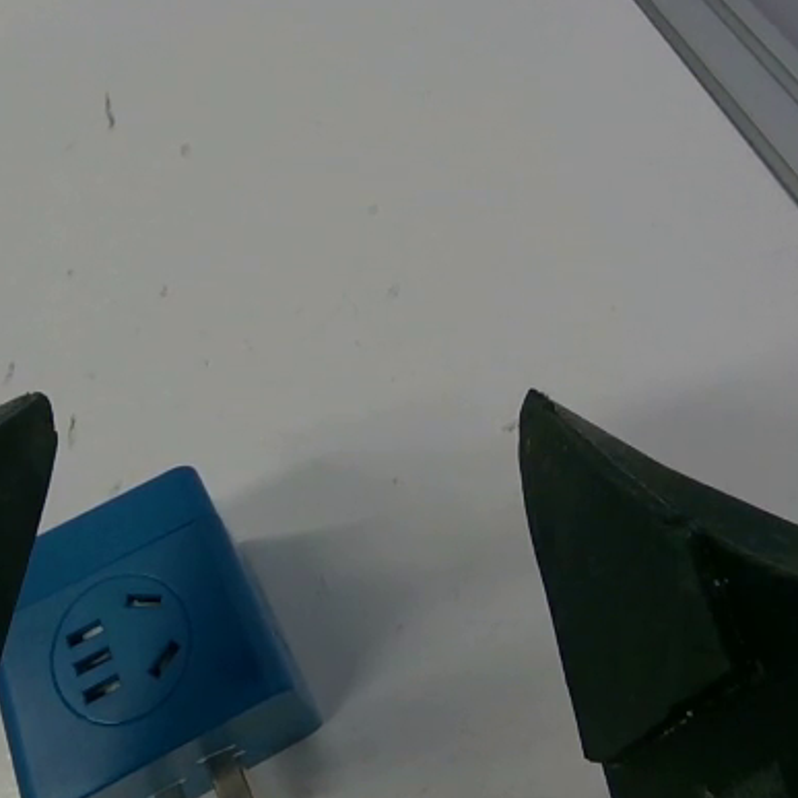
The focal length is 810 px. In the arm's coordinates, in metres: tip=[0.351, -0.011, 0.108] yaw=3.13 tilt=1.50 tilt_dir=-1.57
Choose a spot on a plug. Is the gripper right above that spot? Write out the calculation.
Plug: pixel (149, 683)
Going straight down, the gripper lands at: (346, 591)
Gap right in the picture: about -0.035 m
Gap up in the picture: about -0.036 m
Picture right, in the arm's axes = (cos(yaw), sin(yaw)) = (cos(3.13), sin(3.13)) = (-1.000, 0.012)
Picture up, in the arm's axes = (-sin(yaw), cos(yaw)) = (-0.012, -1.000)
Move = gap right * picture right + gap up * picture up = -0.035 * (-1.000, 0.012) + (-0.036) * (-0.012, -1.000) = (0.035, 0.036) m
Target = tip + move = (0.351, -0.011) + (0.035, 0.036) = (0.386, 0.025) m
Distance to move = sqrt(0.035^2 + 0.036^2) = 0.050 m
Lined up (within 0.02 m)? 0.050 >= 0.02, so no
